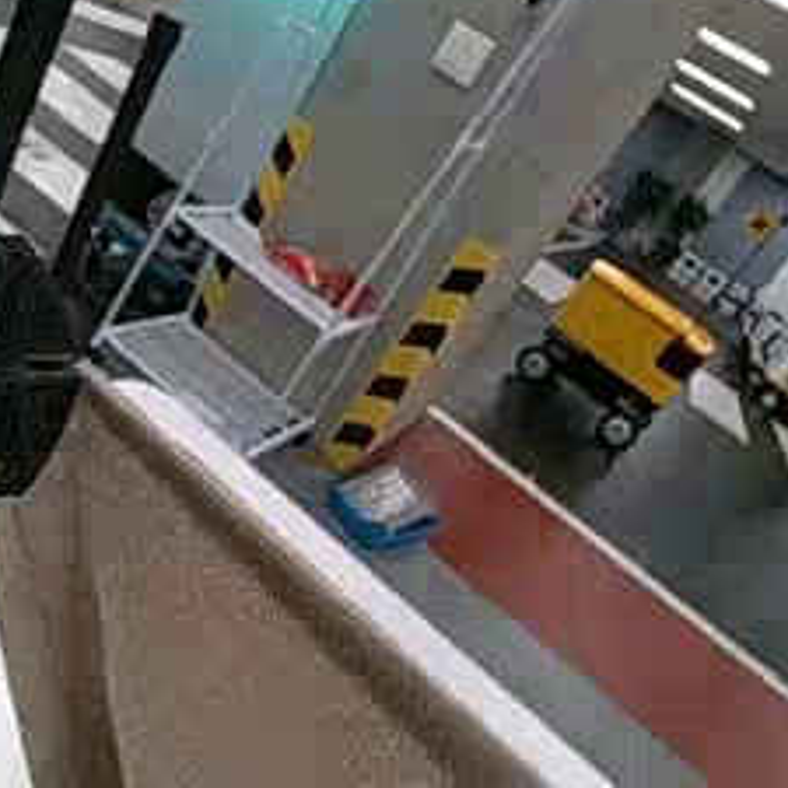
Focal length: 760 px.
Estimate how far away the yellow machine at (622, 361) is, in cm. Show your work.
True size ~ 67.1 cm
Edges: (559, 311), (666, 397)
Size in pixels = sqrt((666 - 559)**2 + (397 - 311)**2) = 137 px
Depth = focal length * true size / size in pixels = 760 * 67.1 / 137 = 372.2 cm
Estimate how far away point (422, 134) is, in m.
2.020
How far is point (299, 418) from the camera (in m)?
2.262
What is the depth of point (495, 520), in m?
2.598
